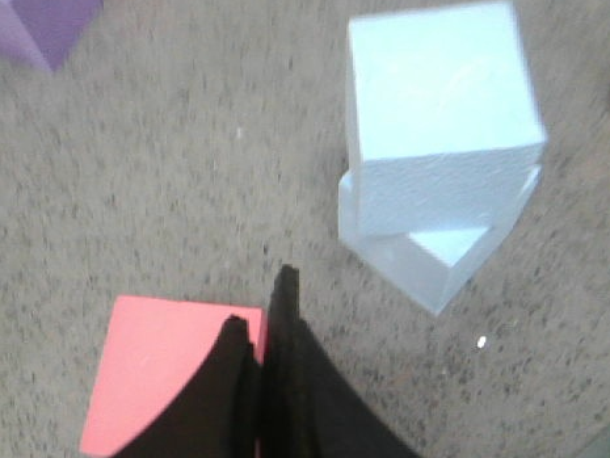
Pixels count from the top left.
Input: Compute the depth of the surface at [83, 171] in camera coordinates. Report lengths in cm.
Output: 35
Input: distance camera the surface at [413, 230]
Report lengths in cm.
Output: 26
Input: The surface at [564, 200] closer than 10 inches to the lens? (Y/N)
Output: N
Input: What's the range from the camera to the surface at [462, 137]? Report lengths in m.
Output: 0.21
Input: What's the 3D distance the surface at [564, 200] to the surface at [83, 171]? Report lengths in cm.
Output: 26
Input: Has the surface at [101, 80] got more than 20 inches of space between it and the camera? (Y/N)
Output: N
